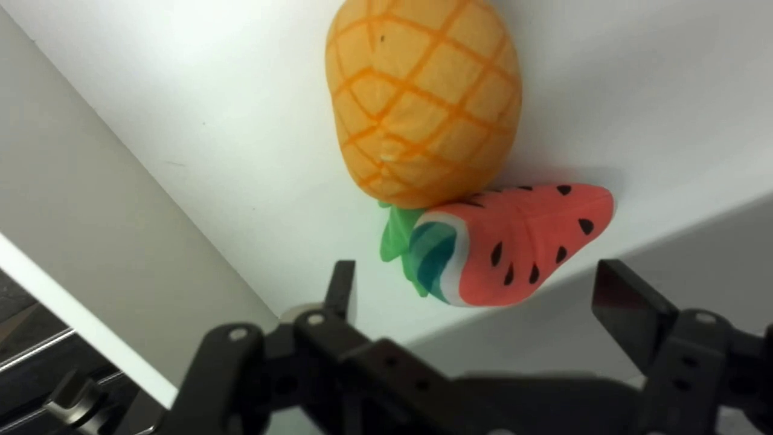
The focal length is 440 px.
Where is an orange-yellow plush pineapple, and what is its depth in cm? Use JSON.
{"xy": [423, 58], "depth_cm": 16.1}
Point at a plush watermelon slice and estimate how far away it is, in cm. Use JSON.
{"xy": [495, 240], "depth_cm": 19.2}
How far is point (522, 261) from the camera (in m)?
0.202
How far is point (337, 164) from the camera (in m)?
0.247
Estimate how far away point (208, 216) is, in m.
0.263
